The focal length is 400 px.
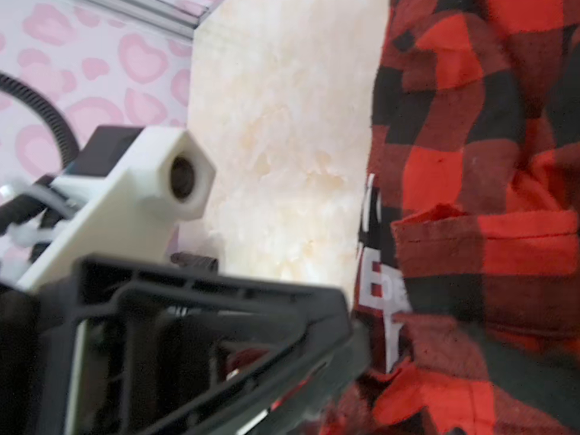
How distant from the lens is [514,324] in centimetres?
13.3

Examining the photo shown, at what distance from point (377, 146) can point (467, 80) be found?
66 mm

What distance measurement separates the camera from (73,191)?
0.181 metres

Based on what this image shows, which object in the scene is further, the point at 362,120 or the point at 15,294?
the point at 362,120

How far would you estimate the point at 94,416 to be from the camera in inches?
4.40

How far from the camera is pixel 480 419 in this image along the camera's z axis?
5.06 inches

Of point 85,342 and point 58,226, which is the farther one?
point 58,226

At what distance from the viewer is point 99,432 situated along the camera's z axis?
111 mm

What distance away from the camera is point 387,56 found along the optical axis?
0.834 feet

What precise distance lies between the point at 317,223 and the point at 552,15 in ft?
0.712

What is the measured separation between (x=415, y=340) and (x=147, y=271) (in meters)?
0.095

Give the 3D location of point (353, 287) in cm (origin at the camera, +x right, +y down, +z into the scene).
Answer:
(5.0, 4.9, 29.2)

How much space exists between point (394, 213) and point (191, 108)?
496 millimetres

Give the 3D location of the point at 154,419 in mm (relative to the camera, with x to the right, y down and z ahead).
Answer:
(-36, 53, 120)

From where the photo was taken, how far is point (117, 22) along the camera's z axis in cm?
69.4

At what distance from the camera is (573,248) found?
117mm

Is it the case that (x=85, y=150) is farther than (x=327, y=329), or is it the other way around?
(x=85, y=150)

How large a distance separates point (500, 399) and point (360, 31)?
0.882 feet

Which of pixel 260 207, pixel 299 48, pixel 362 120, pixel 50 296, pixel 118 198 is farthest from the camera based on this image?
pixel 260 207

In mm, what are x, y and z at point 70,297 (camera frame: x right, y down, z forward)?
(-58, 21, 123)

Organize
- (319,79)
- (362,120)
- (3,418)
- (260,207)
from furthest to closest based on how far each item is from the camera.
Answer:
(260,207) → (319,79) → (362,120) → (3,418)

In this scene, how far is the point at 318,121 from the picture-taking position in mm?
349

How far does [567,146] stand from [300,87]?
26.8cm
